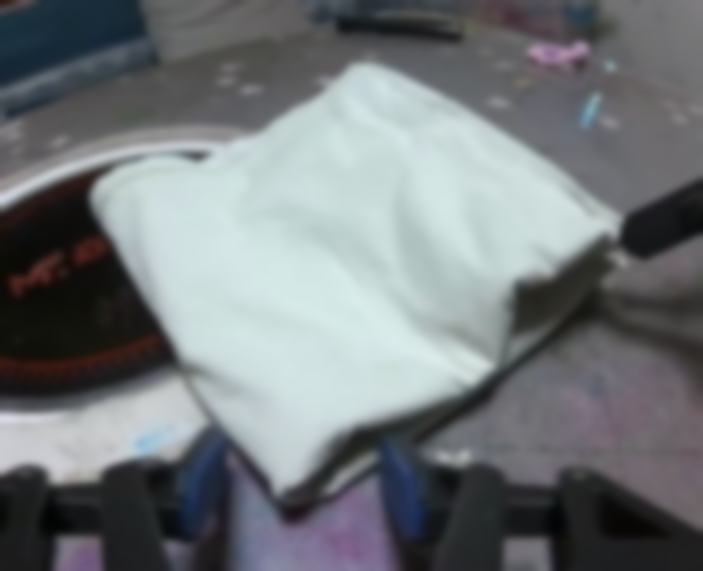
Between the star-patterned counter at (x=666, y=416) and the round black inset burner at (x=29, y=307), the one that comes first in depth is the star-patterned counter.
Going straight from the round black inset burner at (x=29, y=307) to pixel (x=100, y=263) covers 4.6cm.
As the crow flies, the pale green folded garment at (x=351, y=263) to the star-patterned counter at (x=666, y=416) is 14.2cm.
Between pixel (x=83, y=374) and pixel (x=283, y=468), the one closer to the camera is pixel (x=283, y=468).
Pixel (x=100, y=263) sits 26.8cm from the camera.
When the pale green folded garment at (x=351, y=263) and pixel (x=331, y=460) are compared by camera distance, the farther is the pale green folded garment at (x=351, y=263).
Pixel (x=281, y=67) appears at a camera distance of 52.1cm.
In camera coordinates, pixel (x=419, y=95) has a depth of 27.4cm.
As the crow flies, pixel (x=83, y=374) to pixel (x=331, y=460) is 11.4cm.
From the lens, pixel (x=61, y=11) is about 148.1cm away.
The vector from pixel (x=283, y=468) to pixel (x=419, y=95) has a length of 20.5cm.
